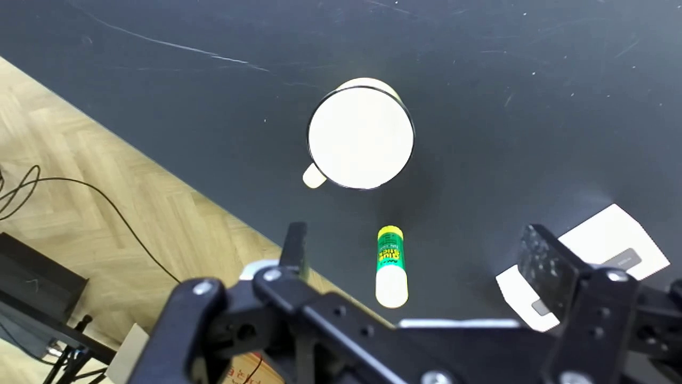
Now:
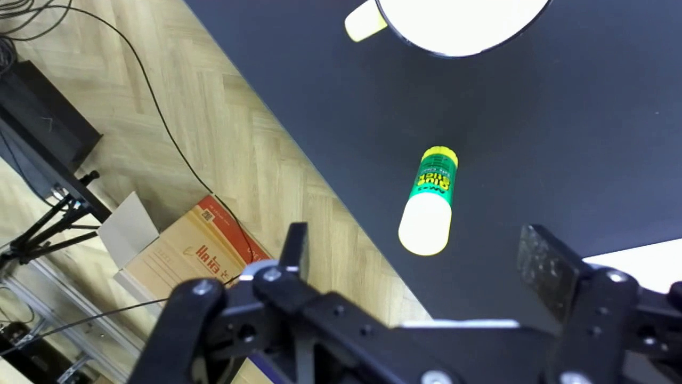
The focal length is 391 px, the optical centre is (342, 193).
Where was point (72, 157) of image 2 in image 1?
[64, 308]
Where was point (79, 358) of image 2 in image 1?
out of view
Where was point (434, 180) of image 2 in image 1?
[389, 254]
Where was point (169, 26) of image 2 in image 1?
[133, 167]
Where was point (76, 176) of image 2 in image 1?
[70, 325]
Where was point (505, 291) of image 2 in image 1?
[468, 309]
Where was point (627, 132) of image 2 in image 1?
[496, 185]
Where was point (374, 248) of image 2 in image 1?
hidden
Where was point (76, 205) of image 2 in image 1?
[76, 354]
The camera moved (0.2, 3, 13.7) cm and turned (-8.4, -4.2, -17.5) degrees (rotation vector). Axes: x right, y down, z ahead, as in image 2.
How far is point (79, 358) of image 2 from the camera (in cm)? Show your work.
Match in image 1: out of view, so can't triangulate
Estimated depth ≈ 239.9 cm
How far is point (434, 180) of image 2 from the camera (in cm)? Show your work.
Match in image 1: (389, 254)
Lens distortion: small
Without the rotation = (389, 254) rotated by (8.4, 4.2, 17.5) degrees = (405, 213)
Parallax in y = 213 - 180 = 33 px
Pixels from centre = 213 - 193 = 20 px
Depth = (focal length × move down - pixels from centre × move ahead) / parallax = (391 × 3 - 20 × 13.7) / 33 = (1173 - 274) / 33 = 899 / 33 = 27.2 cm
